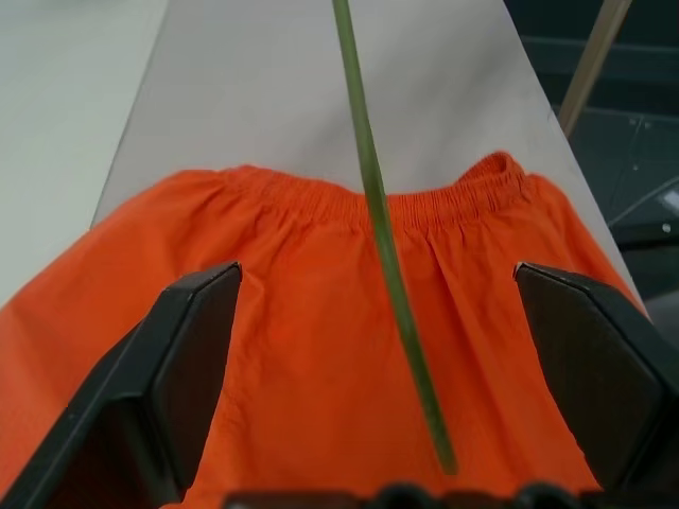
From the camera, how far is the spot at (554,211), in cm? Just the number.
Answer: 26.4
Is the spot at (585,258) nearer to the point the photo was taken from than the spot at (466,73)?
Answer: Yes
Need depth of the spot at (243,125) from the camera. Measure in cm. Just the number.
Answer: 37.9
Let me know the depth of the spot at (555,262). Measure in cm. Just the number.
Answer: 24.4
Give the depth of the spot at (574,353) relative to the camera. Measure in cm. Just the number.
Answer: 8.0
